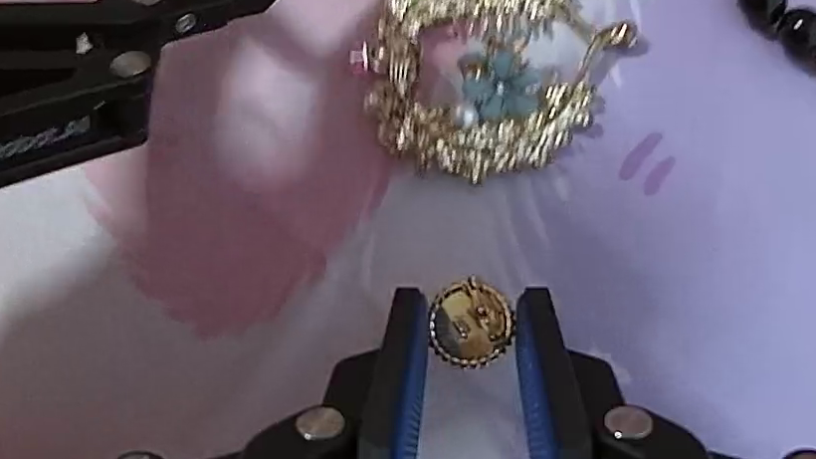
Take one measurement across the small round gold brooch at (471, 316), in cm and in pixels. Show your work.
Real size ≈ 2.0 cm
Edges: (471, 277), (471, 368)
Size in the image = 368 - 277 = 91 px
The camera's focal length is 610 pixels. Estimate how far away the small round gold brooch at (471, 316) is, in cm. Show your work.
Depth = focal length × real size / size in the image = 610 × 2.0 / 91 = 13.4 cm
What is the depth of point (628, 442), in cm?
7.5
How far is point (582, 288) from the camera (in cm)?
14.6
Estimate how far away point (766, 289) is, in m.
0.137
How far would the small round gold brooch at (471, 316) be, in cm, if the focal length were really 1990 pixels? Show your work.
Depth = focal length × real size / size in the image = 1990 × 2.0 / 91 = 43.7 cm
